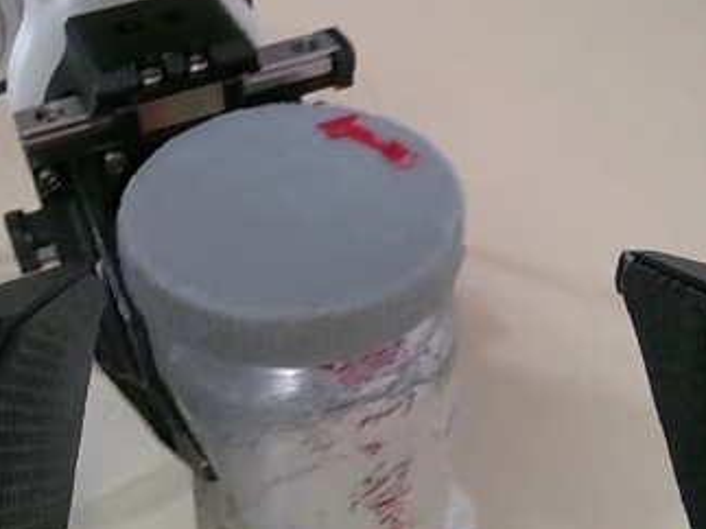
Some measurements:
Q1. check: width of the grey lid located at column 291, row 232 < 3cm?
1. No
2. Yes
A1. 1

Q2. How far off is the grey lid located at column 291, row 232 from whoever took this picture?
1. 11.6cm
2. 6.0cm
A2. 1

